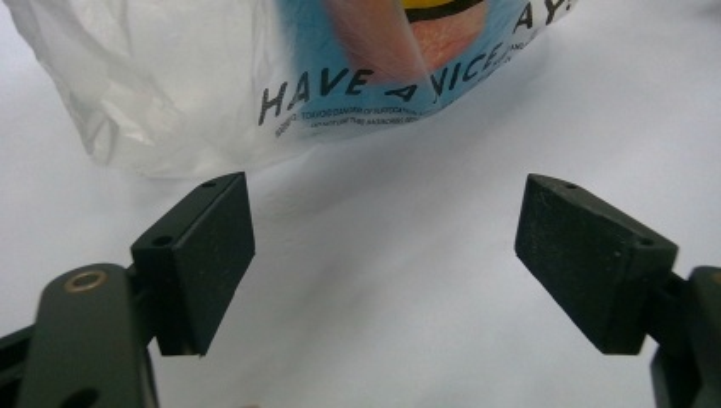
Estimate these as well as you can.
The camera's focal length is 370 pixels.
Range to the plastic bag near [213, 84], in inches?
About 5 inches.
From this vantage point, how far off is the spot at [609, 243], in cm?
About 7 centimetres.
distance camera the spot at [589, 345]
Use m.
About 0.14 metres.
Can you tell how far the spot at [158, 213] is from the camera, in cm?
About 17 centimetres.
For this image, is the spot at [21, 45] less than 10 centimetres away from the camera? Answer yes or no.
No.
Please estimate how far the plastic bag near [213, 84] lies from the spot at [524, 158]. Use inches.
About 6 inches.
